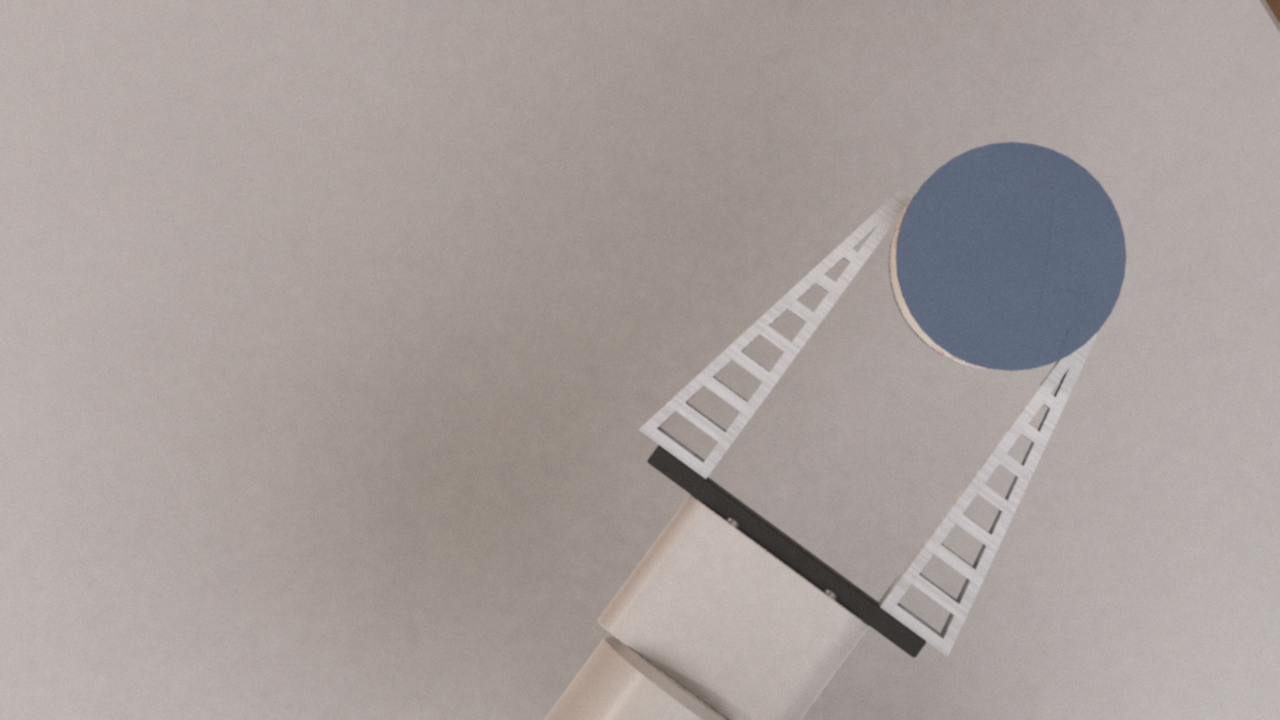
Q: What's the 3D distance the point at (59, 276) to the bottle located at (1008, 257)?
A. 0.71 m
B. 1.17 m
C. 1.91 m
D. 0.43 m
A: D.
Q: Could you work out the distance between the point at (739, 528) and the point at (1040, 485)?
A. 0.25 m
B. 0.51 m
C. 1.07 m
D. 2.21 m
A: A.
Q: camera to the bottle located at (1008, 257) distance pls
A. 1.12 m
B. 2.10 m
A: A.
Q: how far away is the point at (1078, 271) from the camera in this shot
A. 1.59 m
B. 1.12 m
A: B.
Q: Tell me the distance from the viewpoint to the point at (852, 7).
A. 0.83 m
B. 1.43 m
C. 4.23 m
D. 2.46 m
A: B.
